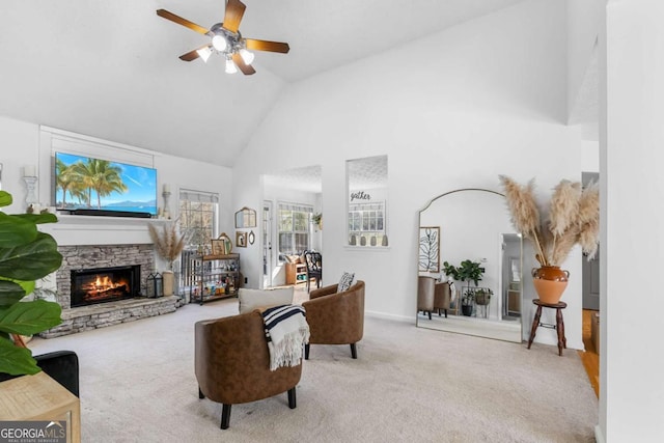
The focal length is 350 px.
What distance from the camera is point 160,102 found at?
5.21 m

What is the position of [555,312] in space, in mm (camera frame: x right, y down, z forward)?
(2497, 1019, 3896)

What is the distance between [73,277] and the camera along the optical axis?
4.89 meters

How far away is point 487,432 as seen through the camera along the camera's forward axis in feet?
7.18

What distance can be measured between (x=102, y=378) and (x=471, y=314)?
12.7 feet

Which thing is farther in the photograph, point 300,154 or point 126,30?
point 300,154

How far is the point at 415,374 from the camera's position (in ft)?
10.0

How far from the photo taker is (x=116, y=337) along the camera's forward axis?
13.5ft

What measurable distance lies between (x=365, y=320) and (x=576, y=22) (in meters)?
4.03

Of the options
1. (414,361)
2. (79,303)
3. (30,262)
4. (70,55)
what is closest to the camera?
(30,262)

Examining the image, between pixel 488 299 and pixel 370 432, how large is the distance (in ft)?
8.52

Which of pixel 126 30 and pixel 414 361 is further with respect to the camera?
pixel 126 30

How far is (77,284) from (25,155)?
6.03ft

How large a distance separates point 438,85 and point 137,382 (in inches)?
186

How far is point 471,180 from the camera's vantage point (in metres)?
4.39

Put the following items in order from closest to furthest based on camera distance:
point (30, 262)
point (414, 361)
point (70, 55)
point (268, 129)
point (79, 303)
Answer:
1. point (30, 262)
2. point (414, 361)
3. point (70, 55)
4. point (79, 303)
5. point (268, 129)

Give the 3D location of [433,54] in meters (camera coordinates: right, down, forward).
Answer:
(1.37, -2.26, 4.72)

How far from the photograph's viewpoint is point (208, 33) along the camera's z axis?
338 cm

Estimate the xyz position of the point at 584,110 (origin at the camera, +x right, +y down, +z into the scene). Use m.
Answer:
(2.50, -1.10, 3.46)

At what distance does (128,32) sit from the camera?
4.14 meters

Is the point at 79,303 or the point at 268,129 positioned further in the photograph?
the point at 268,129

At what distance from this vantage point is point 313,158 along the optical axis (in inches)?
229

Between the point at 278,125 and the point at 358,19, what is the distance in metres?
2.50
